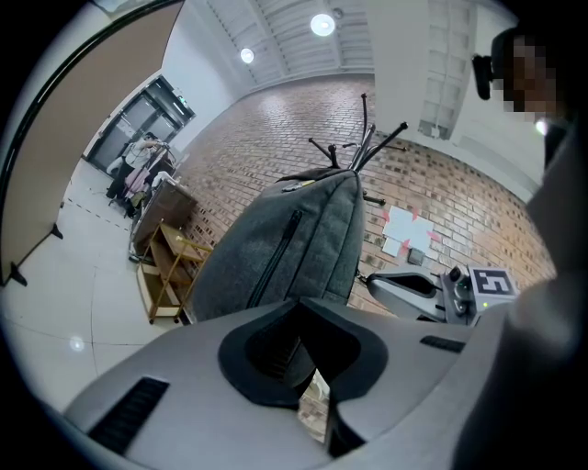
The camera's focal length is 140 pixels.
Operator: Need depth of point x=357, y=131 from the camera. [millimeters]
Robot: roughly 1079 millimeters
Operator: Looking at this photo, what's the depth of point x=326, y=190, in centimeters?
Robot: roughly 20.7 centimeters
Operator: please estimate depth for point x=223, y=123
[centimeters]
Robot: roughly 254.2 centimeters
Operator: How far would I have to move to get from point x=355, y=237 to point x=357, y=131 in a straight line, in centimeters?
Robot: roughly 142.1 centimeters
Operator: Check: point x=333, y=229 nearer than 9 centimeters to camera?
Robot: no
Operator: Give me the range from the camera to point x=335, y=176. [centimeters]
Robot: roughly 21.9 centimeters
